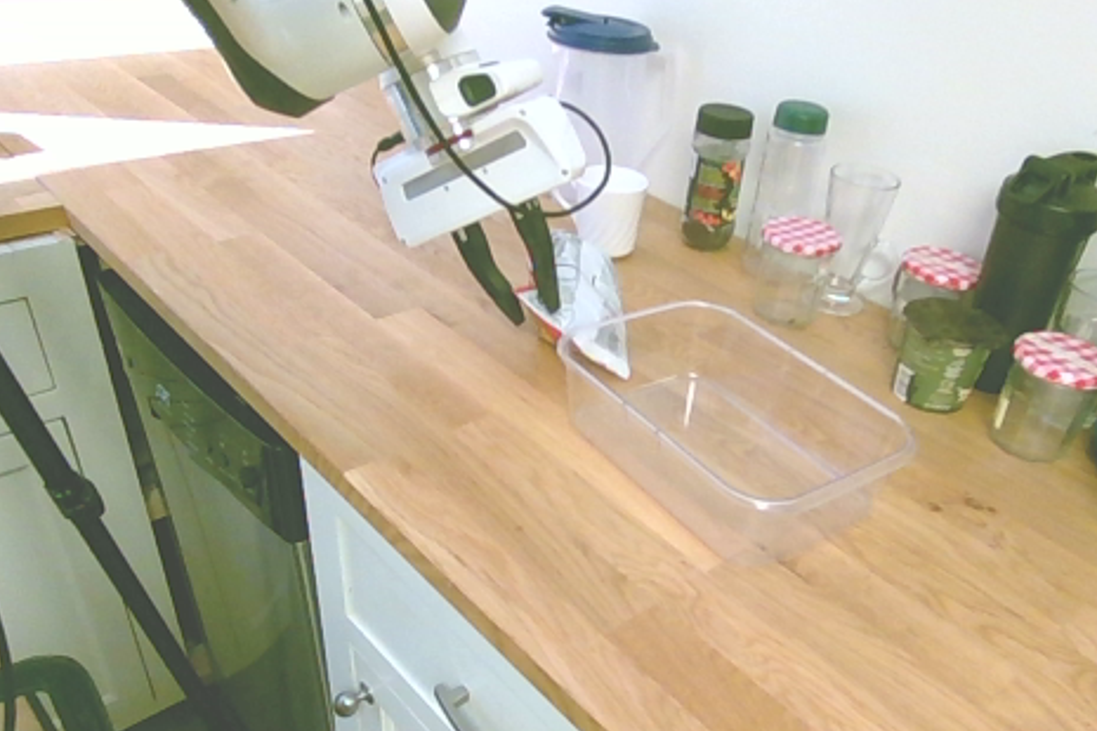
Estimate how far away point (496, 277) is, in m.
0.847
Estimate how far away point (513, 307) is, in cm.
86.0
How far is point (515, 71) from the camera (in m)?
0.731
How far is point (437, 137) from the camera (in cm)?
77.1
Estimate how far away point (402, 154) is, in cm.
81.1
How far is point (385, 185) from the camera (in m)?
0.831
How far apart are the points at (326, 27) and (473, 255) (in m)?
0.234
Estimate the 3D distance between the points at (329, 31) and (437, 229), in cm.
20.9
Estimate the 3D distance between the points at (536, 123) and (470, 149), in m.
0.075
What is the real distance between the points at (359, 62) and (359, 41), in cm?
1.7
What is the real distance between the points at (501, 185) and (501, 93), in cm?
7.8
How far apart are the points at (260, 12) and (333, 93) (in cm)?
7.4
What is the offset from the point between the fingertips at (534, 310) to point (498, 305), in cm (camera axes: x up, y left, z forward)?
0.5, 3.3, 0.2
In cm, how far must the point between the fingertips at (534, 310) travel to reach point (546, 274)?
4.6
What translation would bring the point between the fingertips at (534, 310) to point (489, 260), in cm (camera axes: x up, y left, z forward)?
4.4, 4.0, -0.6
